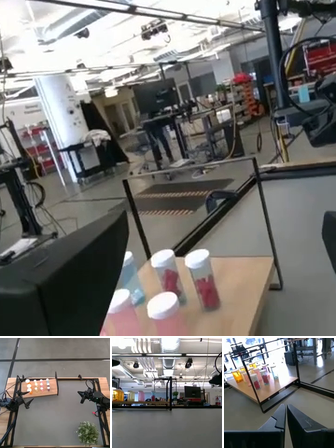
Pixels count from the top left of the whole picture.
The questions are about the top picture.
Q: Please tell me how far I should go up or down in the gripper frame to center on the pink bottles near 167,320.
A: down: 5.8 inches
Q: How deep is the pink bottles near 167,320 relative to the fingertips, in the gripper's pointing direction?
A: 3.8 inches
Q: Based on this wrist cam shot, is the pink bottles near 167,320 left of where the TCP is now? Reply YES or NO.
A: YES
